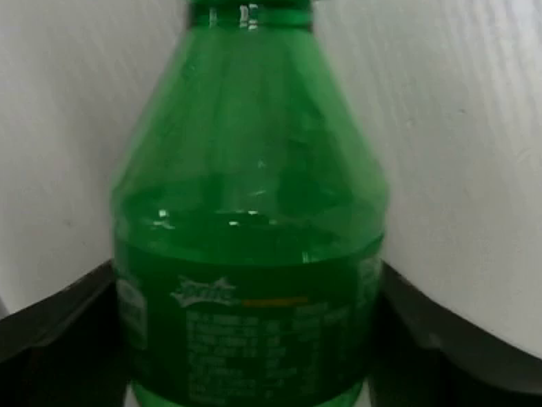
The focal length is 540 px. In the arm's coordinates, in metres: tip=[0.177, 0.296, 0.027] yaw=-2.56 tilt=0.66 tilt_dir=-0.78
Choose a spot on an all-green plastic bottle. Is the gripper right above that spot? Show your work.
All-green plastic bottle: pixel (248, 218)
Where the gripper would land: (252, 271)
Error right in the picture ≈ 0.009 m
Error up in the picture ≈ 0.028 m
Picture right, in the arm's axes = (cos(yaw), sin(yaw)) = (cos(-2.56), sin(-2.56)) = (-0.836, -0.549)
Picture up, in the arm's axes = (-sin(yaw), cos(yaw)) = (0.549, -0.836)
Move = error right · picture right + error up · picture up = 0.009 · (-0.836, -0.549) + 0.028 · (0.549, -0.836) = (0.008, -0.028) m
Target = tip + move = (0.177, 0.296) + (0.008, -0.028) = (0.185, 0.268) m
Length of the move = √(0.008² + (-0.028)²) = 0.029 m
Lined up (within 0.02 m)? 0.029 ≥ 0.02, so no
